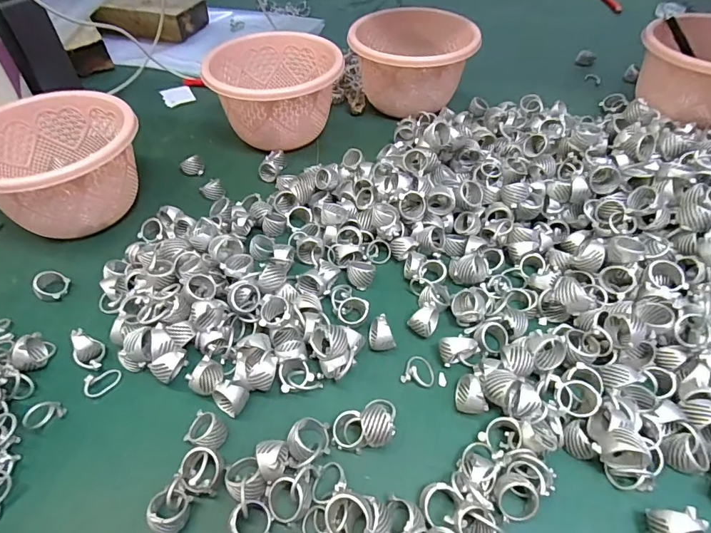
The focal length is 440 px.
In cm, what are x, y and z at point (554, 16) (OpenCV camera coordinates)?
(34.4, -43.6, 77.9)

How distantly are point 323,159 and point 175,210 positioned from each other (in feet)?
0.576

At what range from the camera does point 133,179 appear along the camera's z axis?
42.2 centimetres

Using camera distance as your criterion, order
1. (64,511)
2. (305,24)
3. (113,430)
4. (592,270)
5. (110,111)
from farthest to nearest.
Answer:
(305,24) → (110,111) → (592,270) → (113,430) → (64,511)

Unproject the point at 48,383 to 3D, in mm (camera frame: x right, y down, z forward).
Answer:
(-220, 84, 307)

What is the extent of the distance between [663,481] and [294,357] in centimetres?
23.7

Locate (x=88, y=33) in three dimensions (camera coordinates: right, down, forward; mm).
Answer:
(-397, -345, 635)

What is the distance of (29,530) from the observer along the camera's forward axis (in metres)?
0.245

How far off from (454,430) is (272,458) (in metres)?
0.118

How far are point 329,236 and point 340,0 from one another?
0.654 m

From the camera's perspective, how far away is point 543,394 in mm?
293

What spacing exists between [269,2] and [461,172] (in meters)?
0.604

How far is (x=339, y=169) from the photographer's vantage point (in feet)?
1.457

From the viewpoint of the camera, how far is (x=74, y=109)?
42.8 cm

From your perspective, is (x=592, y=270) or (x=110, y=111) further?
(x=110, y=111)

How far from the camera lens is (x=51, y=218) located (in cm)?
36.9

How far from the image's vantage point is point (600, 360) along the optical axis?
31.3cm

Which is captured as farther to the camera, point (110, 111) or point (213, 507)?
point (110, 111)

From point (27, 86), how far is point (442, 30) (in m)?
0.532

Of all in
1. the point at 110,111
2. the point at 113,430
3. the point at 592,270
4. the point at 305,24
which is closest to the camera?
the point at 113,430

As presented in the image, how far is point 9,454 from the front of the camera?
267 millimetres

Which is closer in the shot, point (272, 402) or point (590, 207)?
point (272, 402)

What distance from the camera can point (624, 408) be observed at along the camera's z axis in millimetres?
277
